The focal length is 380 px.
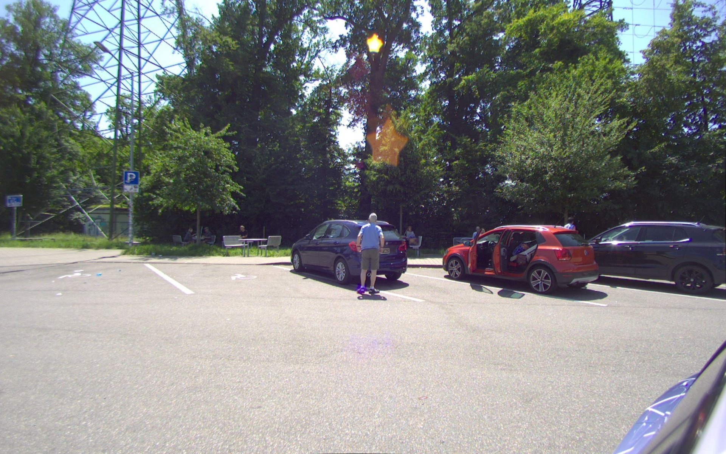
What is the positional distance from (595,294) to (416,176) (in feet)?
34.4

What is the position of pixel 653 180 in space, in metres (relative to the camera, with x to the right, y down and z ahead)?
(15.48, -2.14, 19.63)

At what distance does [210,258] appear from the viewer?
15.2 meters

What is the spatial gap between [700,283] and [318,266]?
8981 mm

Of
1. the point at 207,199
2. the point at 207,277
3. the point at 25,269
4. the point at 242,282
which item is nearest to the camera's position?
the point at 242,282

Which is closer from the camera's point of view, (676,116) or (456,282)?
(456,282)

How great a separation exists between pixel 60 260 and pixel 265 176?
13.4 m

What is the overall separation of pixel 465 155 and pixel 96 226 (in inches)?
1226

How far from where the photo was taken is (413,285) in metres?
9.09

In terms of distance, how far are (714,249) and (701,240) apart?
0.29 metres

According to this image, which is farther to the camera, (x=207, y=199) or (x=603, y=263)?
(x=207, y=199)

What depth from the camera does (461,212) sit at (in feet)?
95.3

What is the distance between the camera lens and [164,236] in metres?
30.5

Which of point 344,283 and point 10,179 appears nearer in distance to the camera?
point 344,283

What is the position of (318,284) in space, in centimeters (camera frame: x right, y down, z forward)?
(-98, 144, 913)

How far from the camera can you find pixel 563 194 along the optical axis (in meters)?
17.4

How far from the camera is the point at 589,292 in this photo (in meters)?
8.22

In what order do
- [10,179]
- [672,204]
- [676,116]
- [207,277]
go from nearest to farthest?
[207,277], [672,204], [676,116], [10,179]

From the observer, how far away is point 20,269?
38.7 feet

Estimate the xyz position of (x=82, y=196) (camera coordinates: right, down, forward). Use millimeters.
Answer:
(-31024, -2775, 42345)

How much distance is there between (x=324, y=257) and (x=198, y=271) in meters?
4.20

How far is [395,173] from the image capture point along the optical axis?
17.6 meters

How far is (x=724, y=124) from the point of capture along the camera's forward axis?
2201 cm
